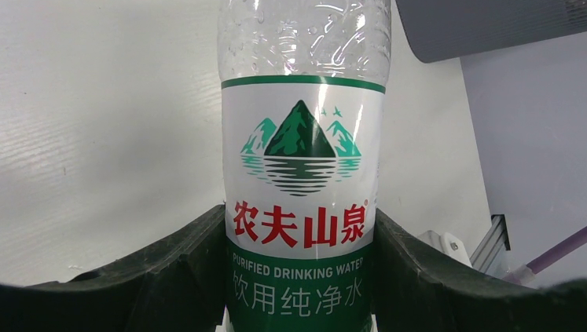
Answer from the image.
* **more distant: the point at (214, 151) or the point at (530, 228):** point at (530, 228)
* **more distant: the point at (173, 74) or the point at (341, 331):** point at (173, 74)
* **more distant: the point at (285, 274) or the point at (456, 52):** point at (456, 52)
* **sensor-to-point at (55, 209) distance (centimeters):** 23.4
* **direct distance the point at (55, 209)–the point at (173, 74) (centimeters):** 13.3
* **line length the point at (341, 331) to the point at (285, 274) (centimeters):** 2.8
